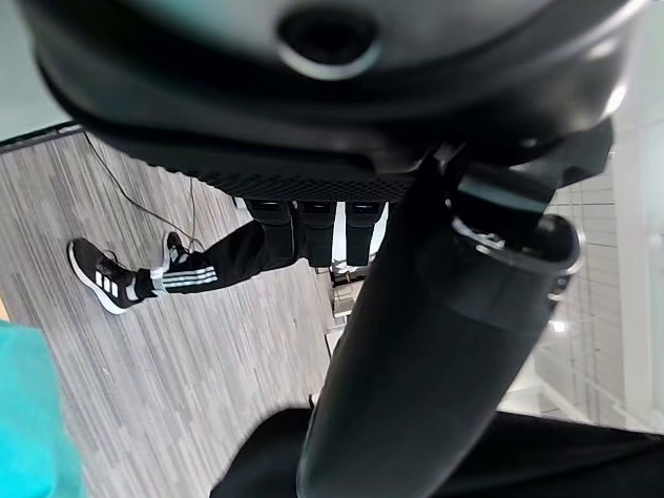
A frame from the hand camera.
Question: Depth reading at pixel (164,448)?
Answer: 109.6 cm, roughly.

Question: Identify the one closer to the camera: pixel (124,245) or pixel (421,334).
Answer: Pixel (421,334) is the nearer one.

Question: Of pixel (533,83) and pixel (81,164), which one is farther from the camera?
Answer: The more distant is pixel (81,164).

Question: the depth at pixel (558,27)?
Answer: 3.9 cm, roughly.

